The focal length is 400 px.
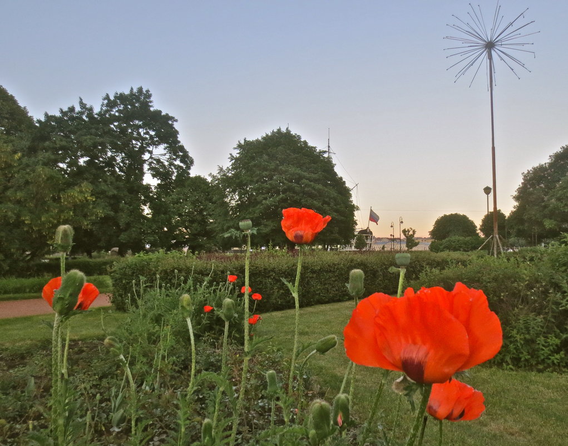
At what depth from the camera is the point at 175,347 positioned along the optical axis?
4215 mm

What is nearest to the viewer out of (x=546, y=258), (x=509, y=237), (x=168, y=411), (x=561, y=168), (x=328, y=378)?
(x=168, y=411)

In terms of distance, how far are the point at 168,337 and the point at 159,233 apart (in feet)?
65.3

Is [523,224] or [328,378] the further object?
[523,224]

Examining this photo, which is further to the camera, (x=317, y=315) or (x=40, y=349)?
(x=317, y=315)

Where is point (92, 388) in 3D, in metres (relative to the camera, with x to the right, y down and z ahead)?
(-1.57, 1.36, 3.30)

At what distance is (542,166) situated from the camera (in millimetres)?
37156

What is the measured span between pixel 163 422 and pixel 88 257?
21.5 m

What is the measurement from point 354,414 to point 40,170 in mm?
14444

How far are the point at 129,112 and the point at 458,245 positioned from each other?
23.8 m

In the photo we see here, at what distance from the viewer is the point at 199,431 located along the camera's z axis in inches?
106

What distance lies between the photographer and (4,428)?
2428mm

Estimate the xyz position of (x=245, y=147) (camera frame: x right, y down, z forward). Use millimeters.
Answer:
(-2822, -5442, 29172)

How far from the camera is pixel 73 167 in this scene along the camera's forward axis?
19.7m

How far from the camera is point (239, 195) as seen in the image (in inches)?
1073

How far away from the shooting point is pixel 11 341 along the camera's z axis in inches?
244

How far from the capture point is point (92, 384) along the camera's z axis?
11.0 feet

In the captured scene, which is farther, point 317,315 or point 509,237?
point 509,237

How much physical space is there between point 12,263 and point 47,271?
213 centimetres

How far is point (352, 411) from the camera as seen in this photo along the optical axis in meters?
3.54

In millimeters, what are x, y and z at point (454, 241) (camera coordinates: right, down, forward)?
(12718, 1372, 30078)

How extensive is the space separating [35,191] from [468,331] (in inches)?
639

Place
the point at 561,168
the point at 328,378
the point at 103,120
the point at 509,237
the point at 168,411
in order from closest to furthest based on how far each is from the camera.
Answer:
1. the point at 168,411
2. the point at 328,378
3. the point at 103,120
4. the point at 561,168
5. the point at 509,237
